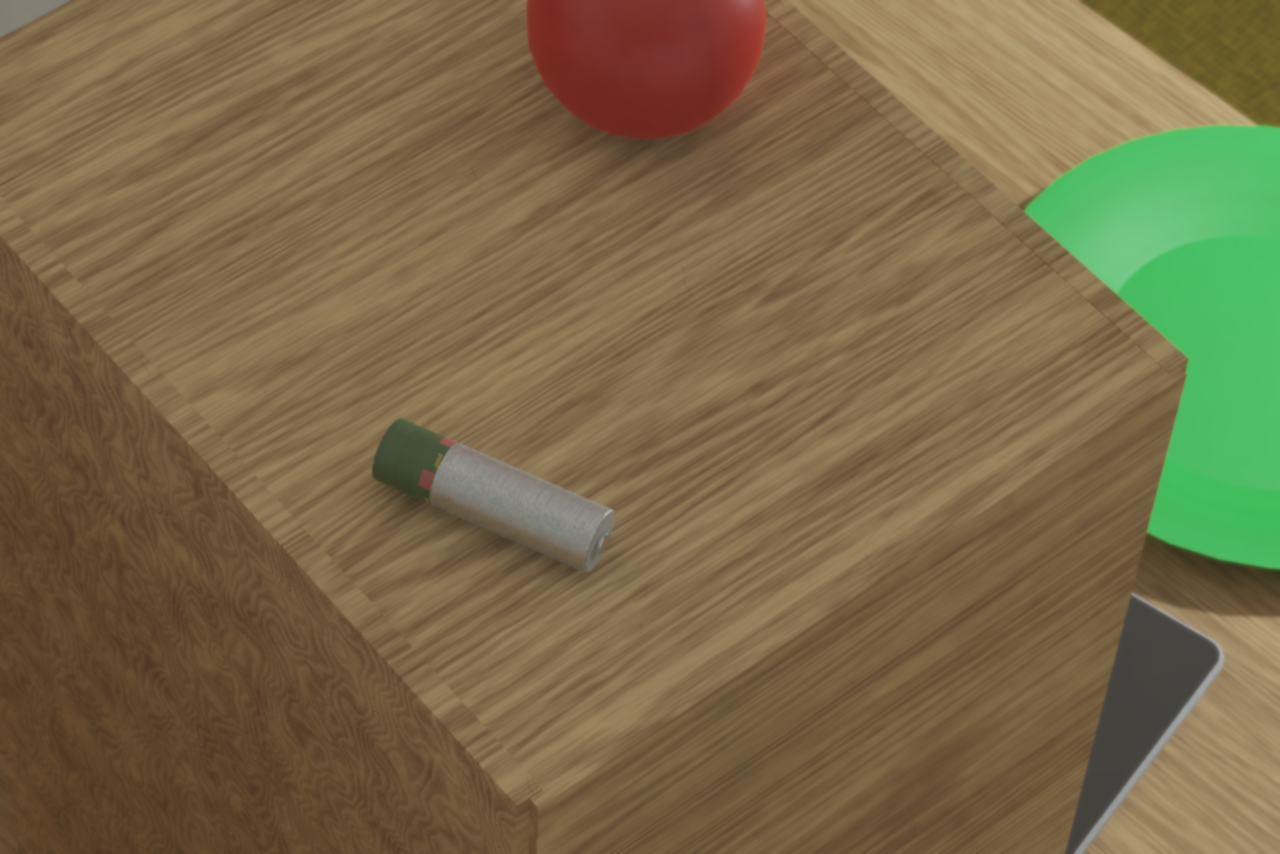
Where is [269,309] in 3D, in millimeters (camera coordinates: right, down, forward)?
(-104, -33, 1027)

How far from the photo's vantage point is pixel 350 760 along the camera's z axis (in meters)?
1.022

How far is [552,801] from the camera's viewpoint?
0.934 meters

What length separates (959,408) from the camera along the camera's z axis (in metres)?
1.015

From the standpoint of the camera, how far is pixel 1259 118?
2.644 m

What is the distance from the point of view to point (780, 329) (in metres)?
1.030

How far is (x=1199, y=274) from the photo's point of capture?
1.683 m

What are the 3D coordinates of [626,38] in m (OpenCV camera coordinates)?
(-0.004, -0.109, 1.024)

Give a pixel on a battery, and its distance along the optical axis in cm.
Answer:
[493,495], 97.0 cm

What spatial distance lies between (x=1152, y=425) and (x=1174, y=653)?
0.531 metres

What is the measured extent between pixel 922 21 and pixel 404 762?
869 mm

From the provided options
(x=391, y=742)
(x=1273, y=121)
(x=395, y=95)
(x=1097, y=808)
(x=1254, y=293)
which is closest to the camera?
(x=391, y=742)

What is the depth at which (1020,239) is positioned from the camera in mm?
1053

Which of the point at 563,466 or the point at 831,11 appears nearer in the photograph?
the point at 563,466

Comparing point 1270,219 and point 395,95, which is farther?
point 1270,219

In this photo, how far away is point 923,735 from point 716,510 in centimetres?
12.6

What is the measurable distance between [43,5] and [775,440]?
424mm

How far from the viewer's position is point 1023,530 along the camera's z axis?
1.022 metres
